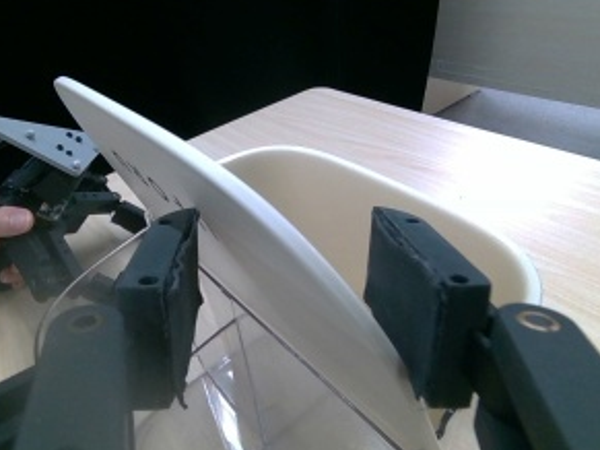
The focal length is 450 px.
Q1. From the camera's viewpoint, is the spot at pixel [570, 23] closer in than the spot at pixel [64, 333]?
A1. no

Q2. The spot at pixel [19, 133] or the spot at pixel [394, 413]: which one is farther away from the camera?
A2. the spot at pixel [19, 133]

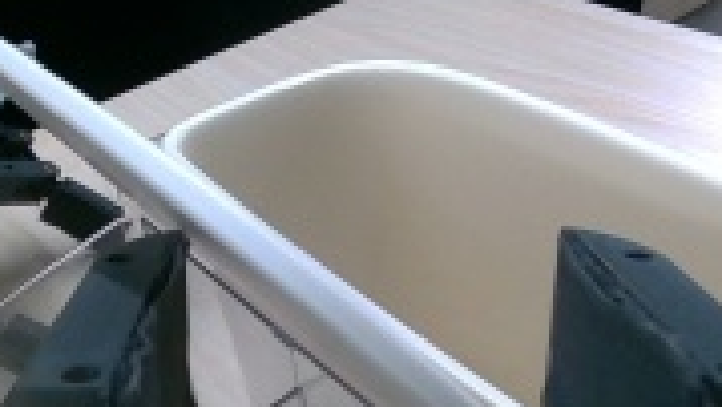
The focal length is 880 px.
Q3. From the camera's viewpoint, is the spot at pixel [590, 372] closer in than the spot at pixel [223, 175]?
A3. yes

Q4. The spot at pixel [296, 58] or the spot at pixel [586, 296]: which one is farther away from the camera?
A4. the spot at pixel [296, 58]

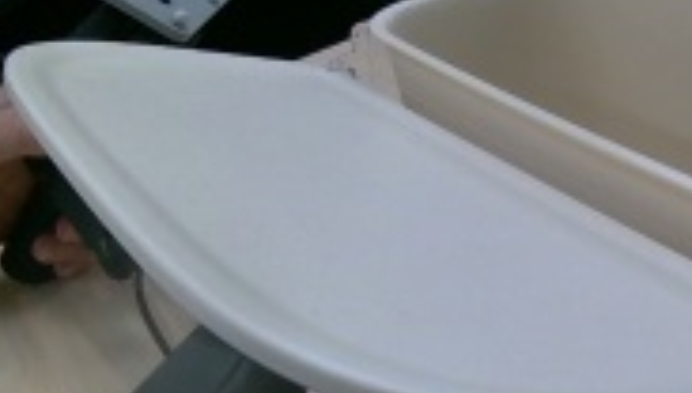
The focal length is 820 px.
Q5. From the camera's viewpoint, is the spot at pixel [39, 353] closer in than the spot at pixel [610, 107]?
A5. no

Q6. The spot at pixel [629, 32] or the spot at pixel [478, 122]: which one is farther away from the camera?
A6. the spot at pixel [629, 32]

